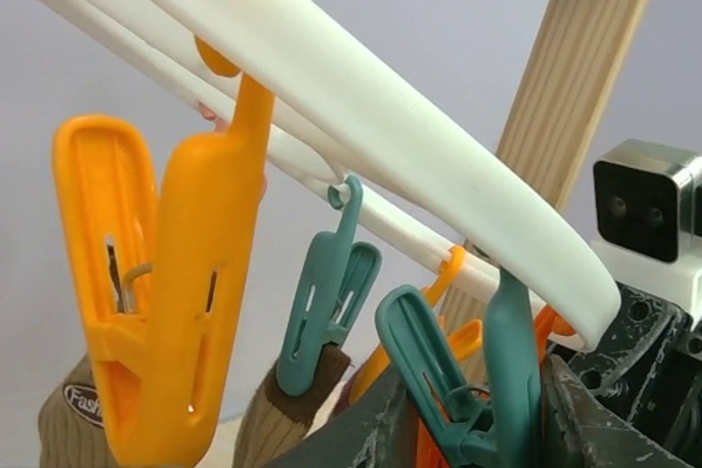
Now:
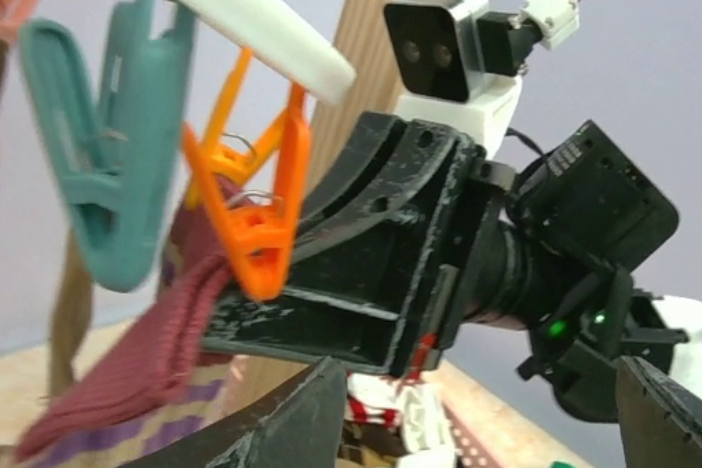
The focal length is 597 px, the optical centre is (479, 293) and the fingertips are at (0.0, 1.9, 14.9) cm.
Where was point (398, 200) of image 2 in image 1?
[611, 376]
